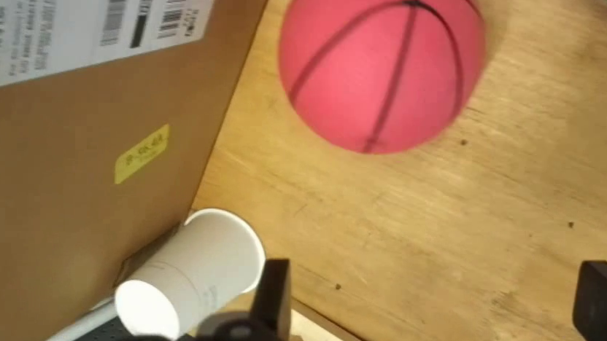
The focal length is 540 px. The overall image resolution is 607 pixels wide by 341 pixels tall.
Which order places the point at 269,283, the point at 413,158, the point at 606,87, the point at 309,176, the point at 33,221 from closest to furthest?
the point at 269,283 → the point at 33,221 → the point at 606,87 → the point at 413,158 → the point at 309,176

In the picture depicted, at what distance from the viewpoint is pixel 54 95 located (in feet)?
0.842

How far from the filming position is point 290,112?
0.427m

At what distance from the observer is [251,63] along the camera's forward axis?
42.8 centimetres

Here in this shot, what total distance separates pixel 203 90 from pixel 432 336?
0.269 meters

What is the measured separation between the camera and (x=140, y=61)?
0.985 feet

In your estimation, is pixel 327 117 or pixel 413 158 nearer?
pixel 327 117

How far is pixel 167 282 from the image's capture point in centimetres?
41.0

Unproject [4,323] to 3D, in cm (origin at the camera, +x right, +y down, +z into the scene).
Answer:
(-18.2, 9.4, 33.3)

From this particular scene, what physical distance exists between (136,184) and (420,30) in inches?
8.80

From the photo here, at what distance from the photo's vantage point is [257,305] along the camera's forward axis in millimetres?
128

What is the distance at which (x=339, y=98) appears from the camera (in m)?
0.290

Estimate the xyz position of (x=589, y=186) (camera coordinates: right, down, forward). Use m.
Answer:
(0.190, 0.011, 0.346)

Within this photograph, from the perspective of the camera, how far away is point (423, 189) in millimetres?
398

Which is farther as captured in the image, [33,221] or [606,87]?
[606,87]

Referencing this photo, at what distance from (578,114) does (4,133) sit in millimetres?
320

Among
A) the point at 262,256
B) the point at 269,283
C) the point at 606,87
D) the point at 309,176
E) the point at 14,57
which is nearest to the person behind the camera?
the point at 269,283

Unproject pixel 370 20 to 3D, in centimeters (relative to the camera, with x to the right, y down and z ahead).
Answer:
(3.3, -7.1, 25.9)

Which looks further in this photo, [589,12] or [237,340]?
[589,12]

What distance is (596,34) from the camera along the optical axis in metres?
0.318

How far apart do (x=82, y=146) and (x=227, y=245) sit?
0.621 ft

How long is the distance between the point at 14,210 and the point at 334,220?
23.7 centimetres

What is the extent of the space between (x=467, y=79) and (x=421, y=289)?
201 millimetres
